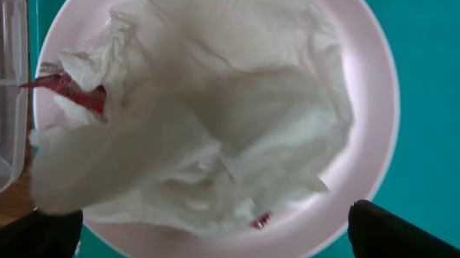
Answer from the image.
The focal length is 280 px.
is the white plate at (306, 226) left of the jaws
No.
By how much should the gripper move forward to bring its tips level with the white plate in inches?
1.8 inches.
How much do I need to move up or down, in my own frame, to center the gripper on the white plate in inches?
2.3 inches down.
